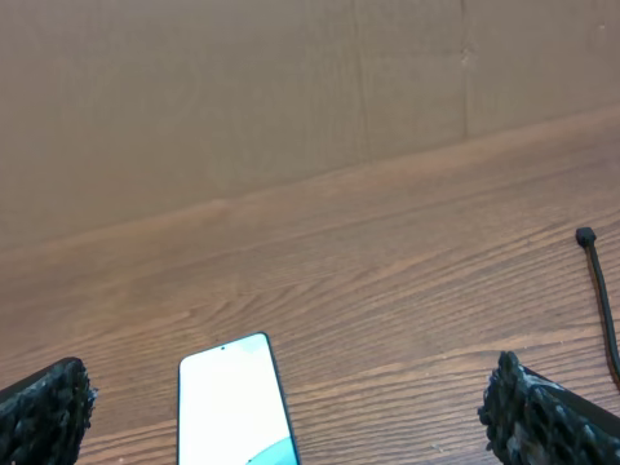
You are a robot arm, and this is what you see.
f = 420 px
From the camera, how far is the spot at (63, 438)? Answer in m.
~0.085 meters
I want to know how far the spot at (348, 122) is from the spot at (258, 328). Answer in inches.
~14.0 inches
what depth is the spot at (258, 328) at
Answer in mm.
~363 millimeters
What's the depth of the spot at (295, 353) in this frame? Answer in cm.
~33.1 centimeters
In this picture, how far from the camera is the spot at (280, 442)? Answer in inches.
~10.1 inches
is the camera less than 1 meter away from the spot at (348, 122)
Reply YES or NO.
YES
